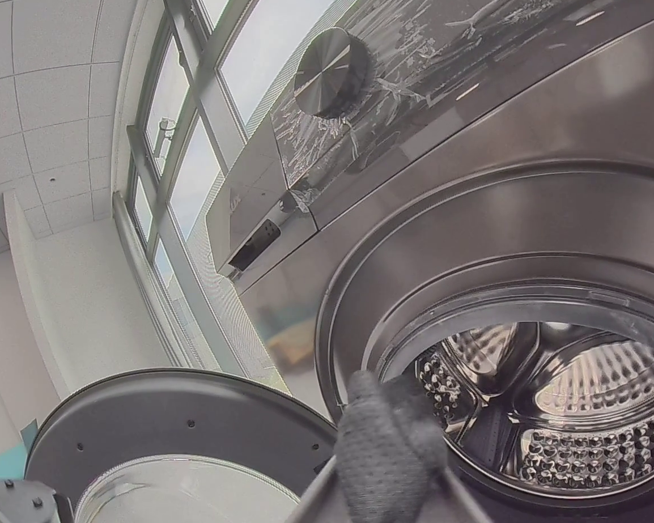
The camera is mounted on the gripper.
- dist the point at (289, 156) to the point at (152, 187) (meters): 2.936
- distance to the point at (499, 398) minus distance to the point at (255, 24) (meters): -0.726
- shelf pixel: No shelf visible.
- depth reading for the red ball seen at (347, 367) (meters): Not visible.
